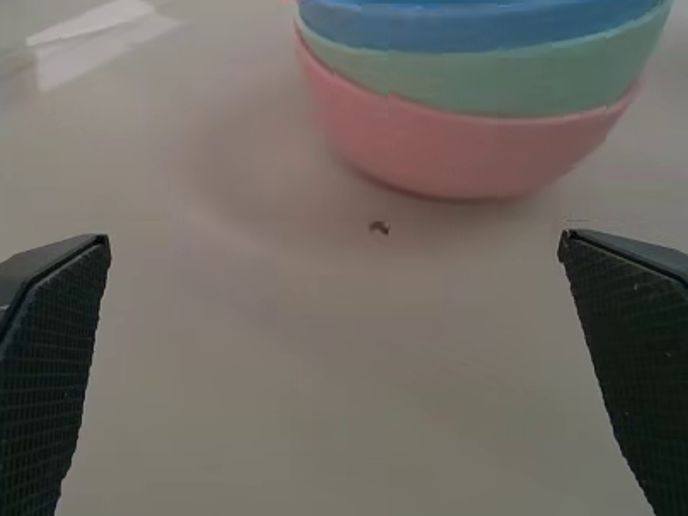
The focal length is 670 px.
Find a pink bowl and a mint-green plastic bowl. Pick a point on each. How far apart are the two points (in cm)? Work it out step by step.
Pink bowl: pixel (428, 152), depth ~ 23.6 cm
Mint-green plastic bowl: pixel (579, 74), depth ~ 20.9 cm
Offset across the image ~ 4.8 cm
Depth offset = 23.6 - 20.9 = 2.7 cm
Distance = sqrt(offset across the image**2 + depth offset**2) = sqrt(4.8**2 + 2.7**2) = 5.5 cm
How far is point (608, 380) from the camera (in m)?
0.09
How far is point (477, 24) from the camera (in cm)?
20.0
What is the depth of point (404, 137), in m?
0.24
